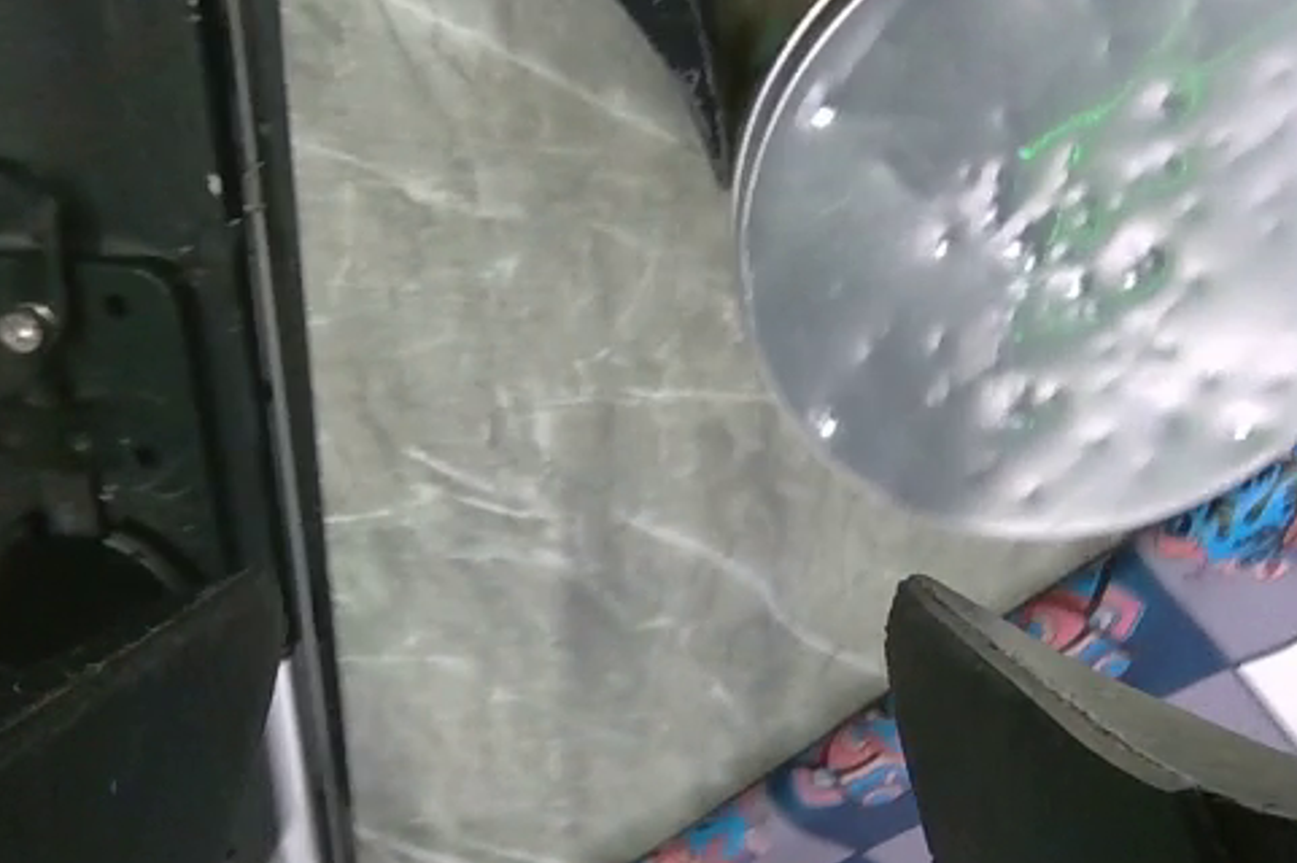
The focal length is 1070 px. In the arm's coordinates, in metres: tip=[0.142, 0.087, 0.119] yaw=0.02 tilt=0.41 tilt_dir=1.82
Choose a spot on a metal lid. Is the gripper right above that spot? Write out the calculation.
Metal lid: at (1093, 176)
Going straight down, the gripper lands at: (644, 326)
Error right in the picture ≈ 0.062 m
Error up in the picture ≈ 0.057 m
Picture right, in the arm's axes = (cos(yaw), sin(yaw)) = (cos(0.02), sin(0.02)) = (1.000, 0.020)
Picture up, in the arm's axes = (-sin(yaw), cos(yaw)) = (-0.020, 1.000)
Move = error right × picture right + error up × picture up = 0.062 × (1.000, 0.020) + 0.057 × (-0.020, 1.000) = (0.061, 0.058) m
Goal = tip + move = (0.142, 0.087) + (0.061, 0.058) = (0.203, 0.145) m
Length of the move = √(0.061² + 0.058²) = 0.084 m
Lined up (within 0.02 m)? 0.084 ≥ 0.02, so no
